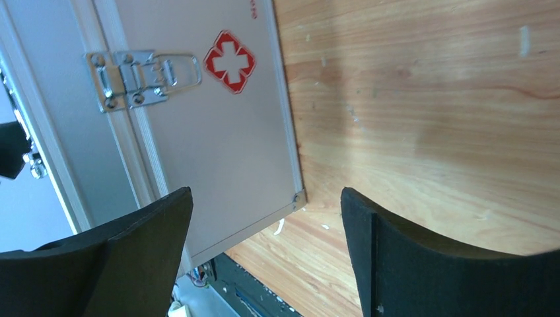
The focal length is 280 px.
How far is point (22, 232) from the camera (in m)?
0.638
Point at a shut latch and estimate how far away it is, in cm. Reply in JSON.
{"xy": [142, 78], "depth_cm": 16.2}
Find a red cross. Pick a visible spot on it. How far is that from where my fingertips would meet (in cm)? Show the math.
Where the fingertips would meet: at (266, 194), depth ≈ 14.9 cm
Red cross: at (228, 61), depth ≈ 19.7 cm
Ahead = object depth - fingertip depth = 19.7 - 14.9 = 4.8 cm
Right of the fingertips ≈ -2.8 cm
Down from the fingertips ≈ -8.6 cm
Distance = sqrt(ahead^2 + right^2 + down^2) = sqrt(4.8^2 + (-2.8)^2 + (-8.6)^2) = 10.2 cm
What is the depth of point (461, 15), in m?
0.126
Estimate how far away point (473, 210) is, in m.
0.147
